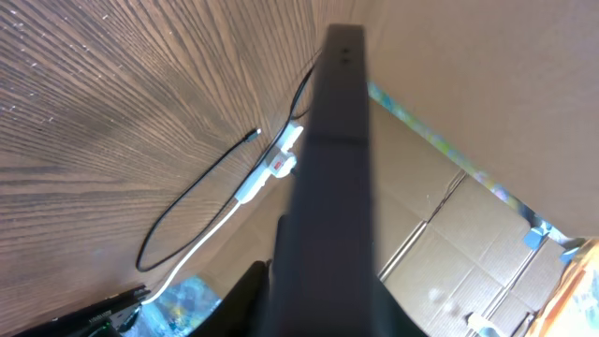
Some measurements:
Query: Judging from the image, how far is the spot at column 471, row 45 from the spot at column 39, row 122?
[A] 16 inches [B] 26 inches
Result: B
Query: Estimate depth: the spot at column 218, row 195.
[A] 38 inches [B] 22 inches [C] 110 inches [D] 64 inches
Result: B
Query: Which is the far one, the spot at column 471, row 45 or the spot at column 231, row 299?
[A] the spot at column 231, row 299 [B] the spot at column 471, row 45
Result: B
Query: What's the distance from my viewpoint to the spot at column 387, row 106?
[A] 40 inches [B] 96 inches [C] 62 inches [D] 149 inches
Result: A
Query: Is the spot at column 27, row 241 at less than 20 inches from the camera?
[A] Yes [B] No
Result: A
